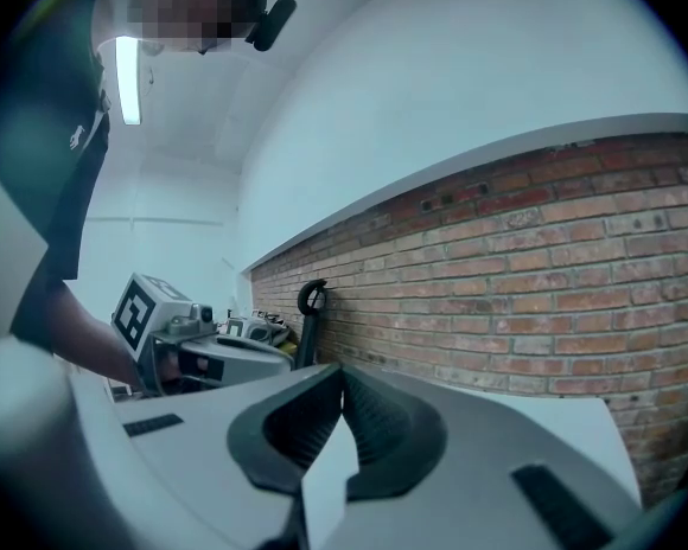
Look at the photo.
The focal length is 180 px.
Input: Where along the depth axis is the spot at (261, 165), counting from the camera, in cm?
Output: 146 cm
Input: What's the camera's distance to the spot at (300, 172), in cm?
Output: 91 cm
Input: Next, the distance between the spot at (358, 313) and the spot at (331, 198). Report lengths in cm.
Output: 51 cm
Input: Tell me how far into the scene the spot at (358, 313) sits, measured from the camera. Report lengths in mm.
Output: 794 mm
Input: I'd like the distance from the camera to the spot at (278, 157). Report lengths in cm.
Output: 117 cm
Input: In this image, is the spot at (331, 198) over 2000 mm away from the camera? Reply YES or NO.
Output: NO
